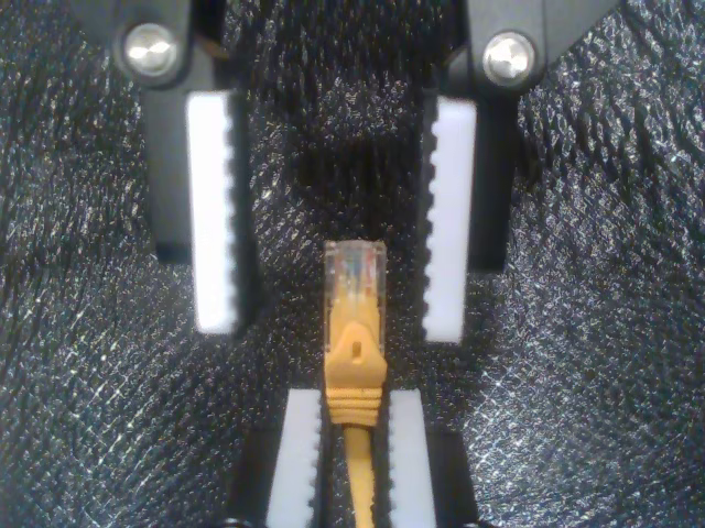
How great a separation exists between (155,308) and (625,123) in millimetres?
276

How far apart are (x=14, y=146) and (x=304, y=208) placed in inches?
6.86

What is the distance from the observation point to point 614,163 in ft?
1.178

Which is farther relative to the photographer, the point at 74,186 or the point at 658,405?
the point at 74,186

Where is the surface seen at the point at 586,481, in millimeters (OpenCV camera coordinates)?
(117, 114, 351)

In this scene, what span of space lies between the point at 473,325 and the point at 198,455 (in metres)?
0.167

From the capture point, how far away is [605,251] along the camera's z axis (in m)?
0.358

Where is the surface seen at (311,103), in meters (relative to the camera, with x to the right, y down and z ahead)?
(-0.028, -0.088, 0.374)

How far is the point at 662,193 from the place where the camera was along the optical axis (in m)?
0.356

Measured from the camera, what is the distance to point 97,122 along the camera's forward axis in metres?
0.388

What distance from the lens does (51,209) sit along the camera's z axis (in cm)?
38.9

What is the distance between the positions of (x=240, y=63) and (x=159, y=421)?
20.6 cm

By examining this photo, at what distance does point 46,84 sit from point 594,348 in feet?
1.119

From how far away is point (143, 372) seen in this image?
379 millimetres

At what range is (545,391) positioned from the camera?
35.7cm

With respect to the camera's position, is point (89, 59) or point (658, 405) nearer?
point (658, 405)

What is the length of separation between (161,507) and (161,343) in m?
0.194

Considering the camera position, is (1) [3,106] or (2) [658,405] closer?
(2) [658,405]

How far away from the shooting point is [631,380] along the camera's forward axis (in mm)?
353

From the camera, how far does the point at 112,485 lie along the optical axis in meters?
0.377

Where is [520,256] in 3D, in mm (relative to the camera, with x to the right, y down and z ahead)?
(86, -2, 362)
